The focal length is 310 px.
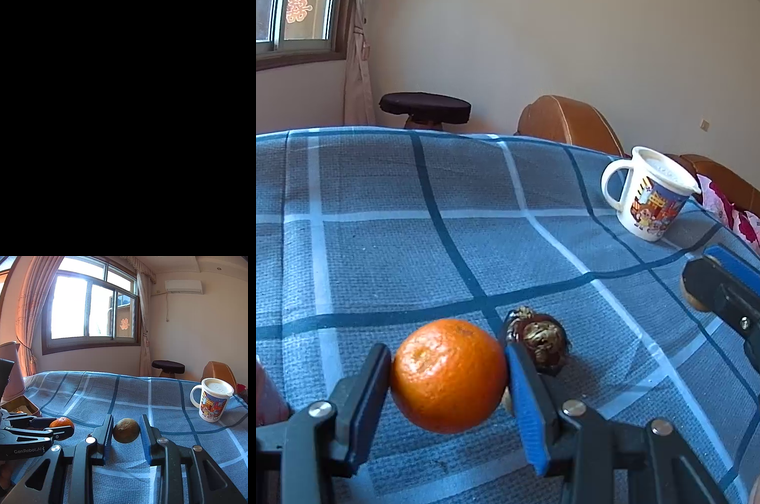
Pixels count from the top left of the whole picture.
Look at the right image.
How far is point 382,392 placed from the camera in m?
0.09

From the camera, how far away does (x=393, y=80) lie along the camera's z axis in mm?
1982

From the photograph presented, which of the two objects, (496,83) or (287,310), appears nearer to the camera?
(287,310)

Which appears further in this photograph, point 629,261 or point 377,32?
point 377,32

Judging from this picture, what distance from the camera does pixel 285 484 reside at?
1.45 inches

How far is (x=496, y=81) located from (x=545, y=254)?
2.21 meters

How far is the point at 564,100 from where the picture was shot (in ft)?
4.35

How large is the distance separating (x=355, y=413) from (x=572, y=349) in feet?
0.50

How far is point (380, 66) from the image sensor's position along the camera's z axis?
6.239ft

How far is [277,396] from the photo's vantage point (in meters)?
0.09

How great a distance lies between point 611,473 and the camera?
0.05m

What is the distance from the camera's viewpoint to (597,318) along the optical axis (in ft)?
0.74

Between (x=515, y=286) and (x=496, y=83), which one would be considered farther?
(x=496, y=83)

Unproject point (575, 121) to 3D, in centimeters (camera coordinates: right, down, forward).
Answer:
(30.9, -55.8, 122.5)

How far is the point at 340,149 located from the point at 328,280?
0.14m

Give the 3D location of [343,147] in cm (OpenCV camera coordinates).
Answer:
(-15.0, -10.3, 24.7)

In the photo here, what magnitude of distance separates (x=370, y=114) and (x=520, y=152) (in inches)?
82.33
